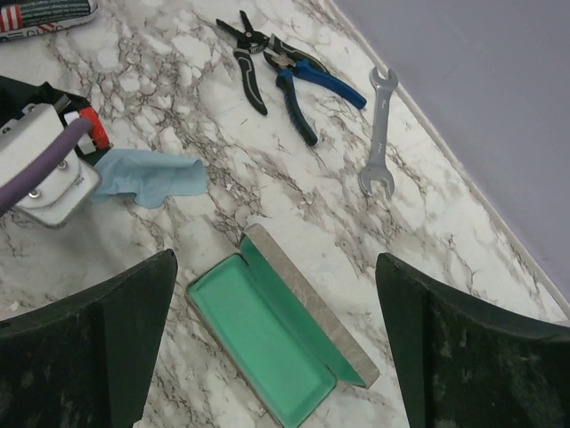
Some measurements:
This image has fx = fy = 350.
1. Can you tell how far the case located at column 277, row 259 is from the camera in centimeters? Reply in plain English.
Its depth is about 28.6 centimeters.
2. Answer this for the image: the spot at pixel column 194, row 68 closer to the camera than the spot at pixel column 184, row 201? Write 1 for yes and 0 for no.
0
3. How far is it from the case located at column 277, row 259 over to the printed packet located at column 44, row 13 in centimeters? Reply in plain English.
Around 38.3 centimeters.
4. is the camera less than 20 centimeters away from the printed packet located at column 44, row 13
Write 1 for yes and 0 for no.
0
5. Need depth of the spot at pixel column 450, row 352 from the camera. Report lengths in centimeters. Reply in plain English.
8.0 centimeters.
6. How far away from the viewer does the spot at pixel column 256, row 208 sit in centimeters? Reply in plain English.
It's about 39.1 centimeters away.
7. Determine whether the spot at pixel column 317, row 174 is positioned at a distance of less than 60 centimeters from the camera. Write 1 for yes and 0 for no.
1
